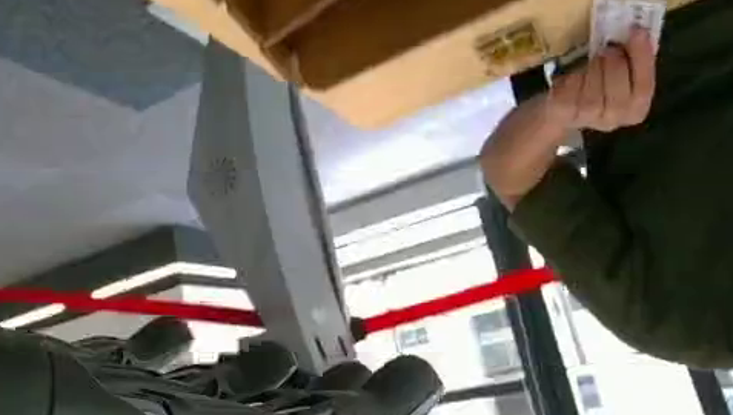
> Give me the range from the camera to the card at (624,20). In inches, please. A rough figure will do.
The card at (624,20) sits about 25 inches away.
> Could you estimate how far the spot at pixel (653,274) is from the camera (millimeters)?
Looks like 846 millimeters.
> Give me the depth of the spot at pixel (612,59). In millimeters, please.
Somewhere near 652 millimeters.
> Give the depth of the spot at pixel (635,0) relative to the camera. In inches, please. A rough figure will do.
Its depth is about 24 inches.
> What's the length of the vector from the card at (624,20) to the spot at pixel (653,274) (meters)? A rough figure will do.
My estimate is 0.34 meters.
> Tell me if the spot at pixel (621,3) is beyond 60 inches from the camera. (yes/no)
No
